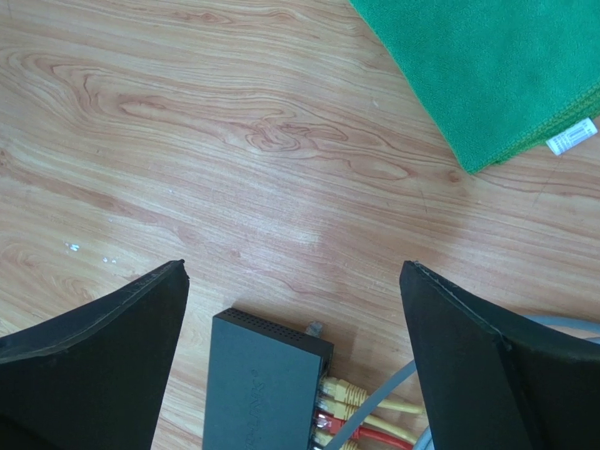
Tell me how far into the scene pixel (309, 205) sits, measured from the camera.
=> The estimated depth of pixel (309, 205) from the camera is 319 mm.
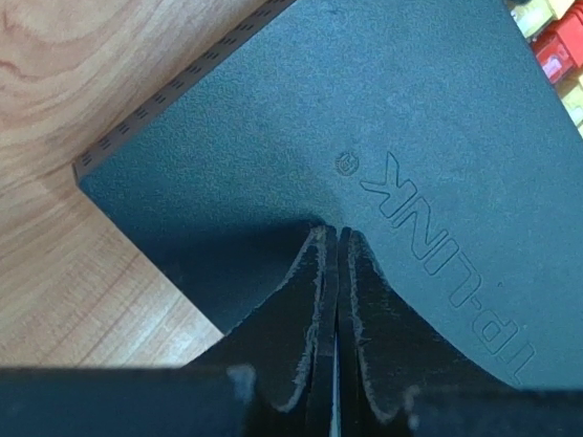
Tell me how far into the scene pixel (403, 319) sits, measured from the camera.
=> The estimated depth of pixel (403, 319) from the camera is 96 mm.
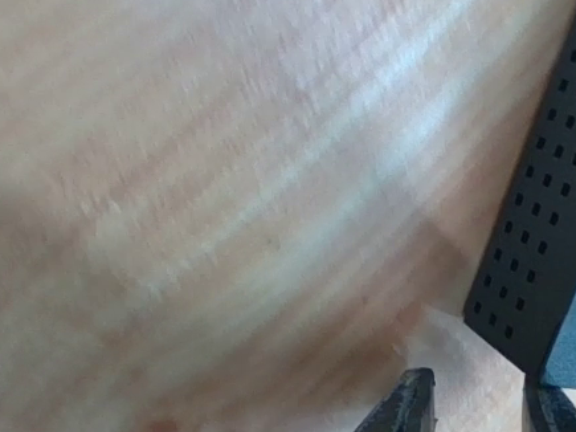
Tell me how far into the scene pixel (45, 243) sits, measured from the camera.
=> The estimated depth of pixel (45, 243) from the camera is 122 mm.
